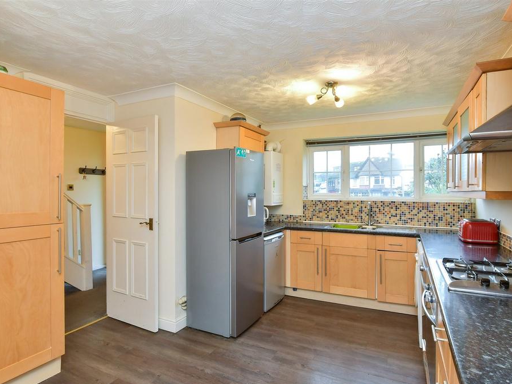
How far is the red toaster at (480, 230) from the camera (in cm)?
265.8
